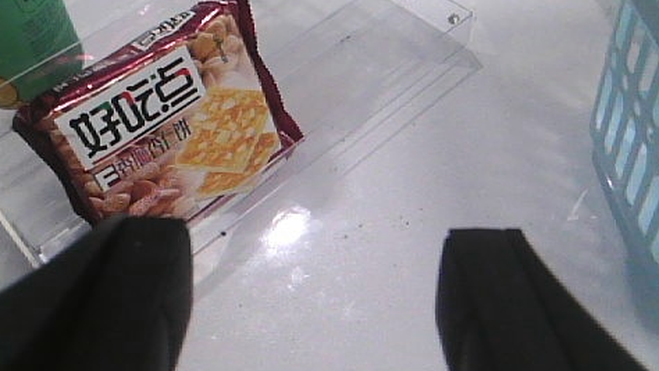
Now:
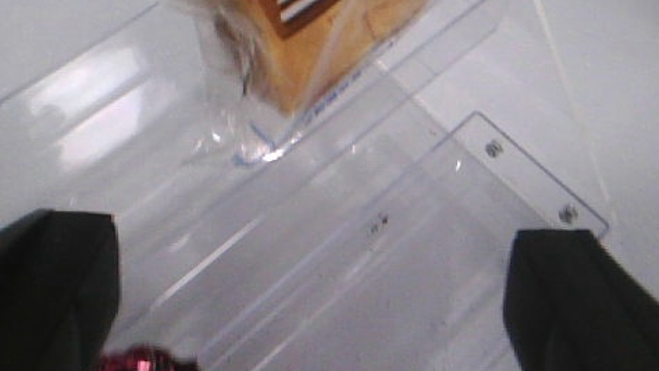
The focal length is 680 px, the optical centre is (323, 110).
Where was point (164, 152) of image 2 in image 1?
hidden
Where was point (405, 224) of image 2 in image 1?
[360, 41]
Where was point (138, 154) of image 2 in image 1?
hidden
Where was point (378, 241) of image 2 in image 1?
[344, 49]
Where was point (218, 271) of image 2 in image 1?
hidden
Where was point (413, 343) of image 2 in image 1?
[365, 92]
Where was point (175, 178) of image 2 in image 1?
hidden
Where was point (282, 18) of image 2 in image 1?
out of view
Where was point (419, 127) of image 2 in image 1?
out of view
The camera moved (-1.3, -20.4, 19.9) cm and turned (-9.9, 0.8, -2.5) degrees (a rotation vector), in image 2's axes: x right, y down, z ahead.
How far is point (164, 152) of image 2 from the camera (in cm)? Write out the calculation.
Same point in image 1: hidden, so can't triangulate
Depth: about 35.5 cm
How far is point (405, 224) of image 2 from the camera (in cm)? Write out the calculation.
Same point in image 1: (360, 41)
Lens distortion: small
With the camera's turn undone = (360, 41) rotated by (9.9, -0.8, 2.5) degrees = (357, -79)
Disparity in y = -79 - 224 = -303 px
Pixels from centre = -79 - 110 = -189 px
Depth = (focal length * move down - pixels from centre * move ahead) / disparity = (680 * (-20.4) - (-189) * 19.9) / (-303) = (-13872 - (-3761.1)) / (-303) = -10110.9 / (-303) = 33.4 cm
